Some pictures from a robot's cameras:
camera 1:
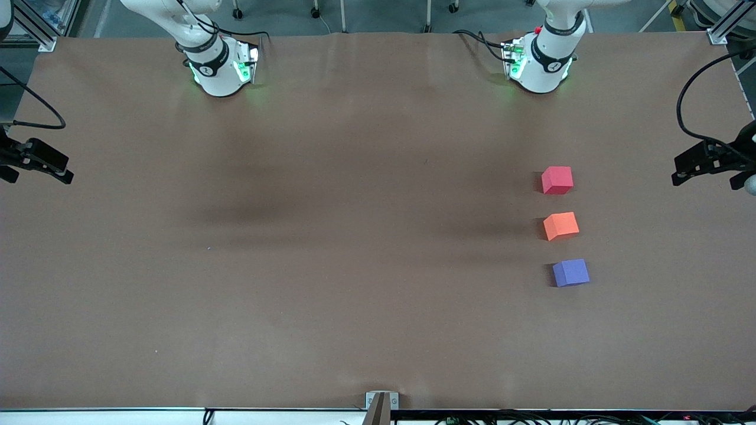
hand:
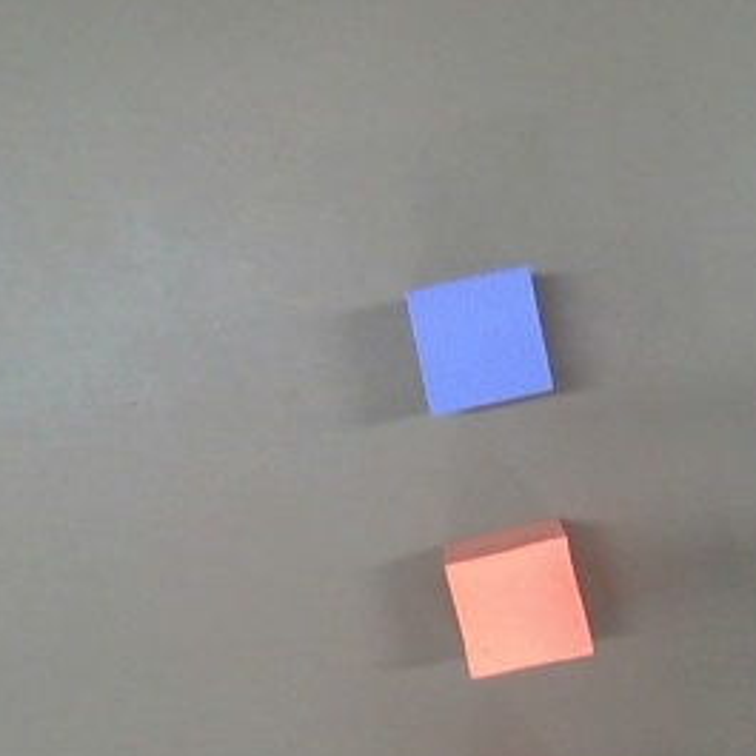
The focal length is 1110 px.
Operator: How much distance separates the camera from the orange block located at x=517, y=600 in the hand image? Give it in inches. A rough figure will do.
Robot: 21
